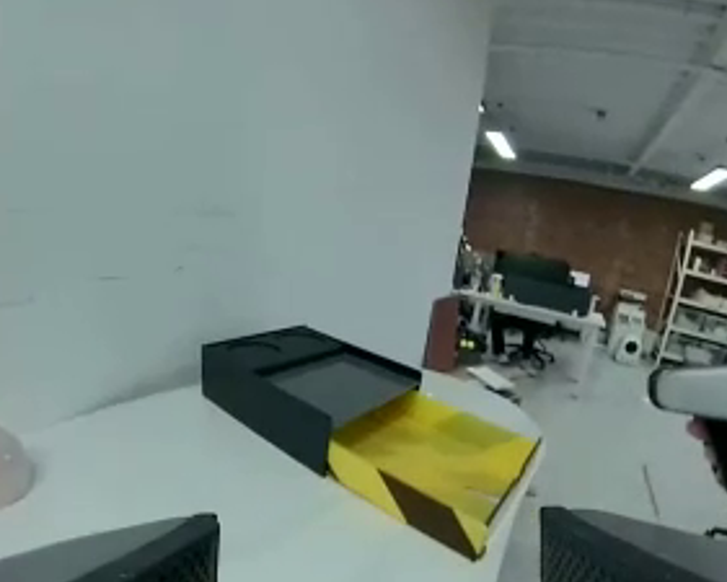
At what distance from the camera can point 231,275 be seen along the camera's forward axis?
0.644 meters

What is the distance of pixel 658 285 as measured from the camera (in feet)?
15.105

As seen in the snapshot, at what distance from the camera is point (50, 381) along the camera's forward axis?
39.5 centimetres

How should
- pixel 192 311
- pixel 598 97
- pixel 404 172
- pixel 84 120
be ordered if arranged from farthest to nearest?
pixel 598 97
pixel 404 172
pixel 192 311
pixel 84 120

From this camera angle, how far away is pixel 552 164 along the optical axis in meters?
4.829

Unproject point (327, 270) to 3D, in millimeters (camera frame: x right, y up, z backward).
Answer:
(-85, 49, -905)

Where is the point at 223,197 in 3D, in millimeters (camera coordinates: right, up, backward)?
(-221, 149, -597)

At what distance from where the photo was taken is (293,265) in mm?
792

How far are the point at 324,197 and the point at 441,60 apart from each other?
0.803 m

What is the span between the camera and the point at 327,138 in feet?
2.619

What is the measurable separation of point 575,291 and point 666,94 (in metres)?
1.966

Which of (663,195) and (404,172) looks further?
(663,195)

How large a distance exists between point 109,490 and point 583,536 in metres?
0.428

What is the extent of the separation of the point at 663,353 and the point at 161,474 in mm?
6077

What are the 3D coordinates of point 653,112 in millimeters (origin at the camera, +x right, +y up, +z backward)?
(2741, 1777, -3046)

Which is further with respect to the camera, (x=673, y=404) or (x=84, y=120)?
(x=84, y=120)

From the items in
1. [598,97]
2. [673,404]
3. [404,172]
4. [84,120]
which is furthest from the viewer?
[598,97]

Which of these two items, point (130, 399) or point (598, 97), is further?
point (598, 97)

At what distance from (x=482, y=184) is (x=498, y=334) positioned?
2245 millimetres

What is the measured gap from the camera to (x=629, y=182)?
458.5 centimetres

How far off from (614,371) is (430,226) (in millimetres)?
4055

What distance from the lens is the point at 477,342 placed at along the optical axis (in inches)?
142.20

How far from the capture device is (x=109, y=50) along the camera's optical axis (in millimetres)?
384
